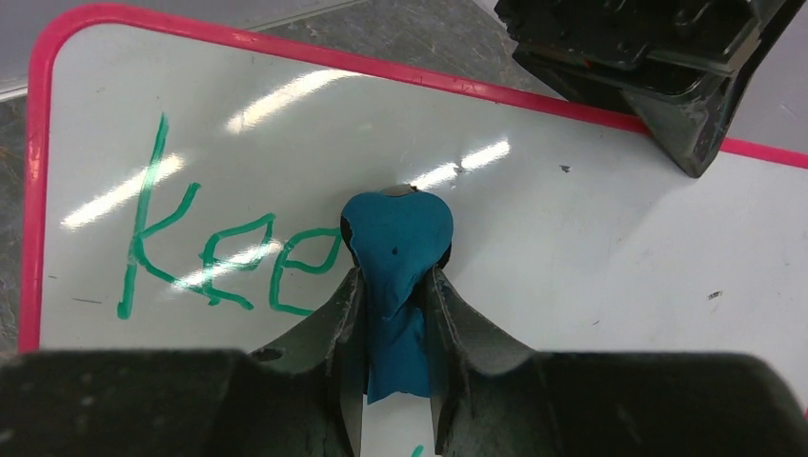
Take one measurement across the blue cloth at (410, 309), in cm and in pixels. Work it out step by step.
Real size ≈ 6.6 cm
Edges: (395, 197), (422, 396)
Size in the image = √((422 − 395)² + (396 − 197)²) = 201 px
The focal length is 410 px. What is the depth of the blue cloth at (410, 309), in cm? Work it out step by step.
Depth = focal length × real size ÷ size in the image = 410 × 6.6 ÷ 201 = 13.5 cm
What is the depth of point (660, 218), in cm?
16.7
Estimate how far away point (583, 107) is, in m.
0.16
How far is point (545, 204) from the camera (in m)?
0.16
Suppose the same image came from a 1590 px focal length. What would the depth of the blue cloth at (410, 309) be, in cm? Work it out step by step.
Depth = focal length × real size ÷ size in the image = 1590 × 6.6 ÷ 201 = 52.2 cm
